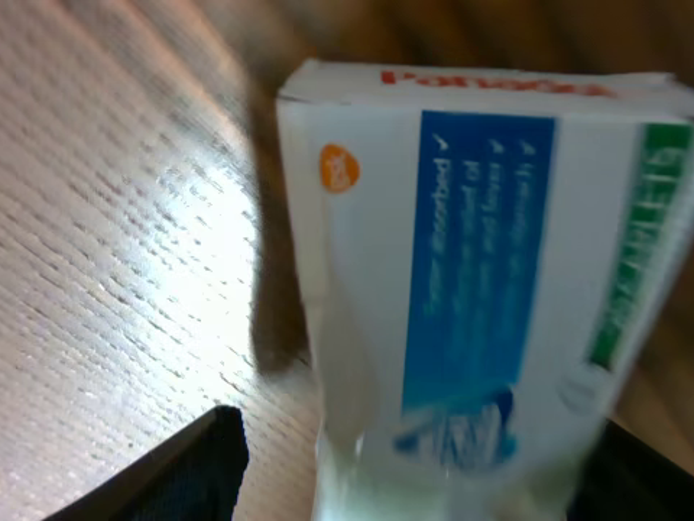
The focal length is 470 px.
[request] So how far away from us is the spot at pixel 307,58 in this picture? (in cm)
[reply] ~7.4 cm
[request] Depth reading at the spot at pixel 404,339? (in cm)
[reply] ~6.4 cm
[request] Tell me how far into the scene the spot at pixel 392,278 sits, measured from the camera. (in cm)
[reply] ~6.2 cm
